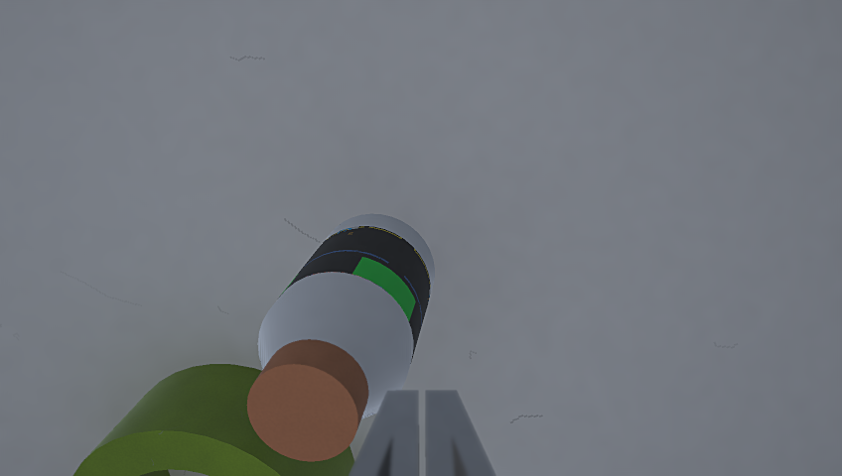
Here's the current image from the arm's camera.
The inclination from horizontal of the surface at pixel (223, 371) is 90 deg.
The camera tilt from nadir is 21 deg.
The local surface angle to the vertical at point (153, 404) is 0 deg.
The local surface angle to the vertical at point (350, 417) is 90 deg.
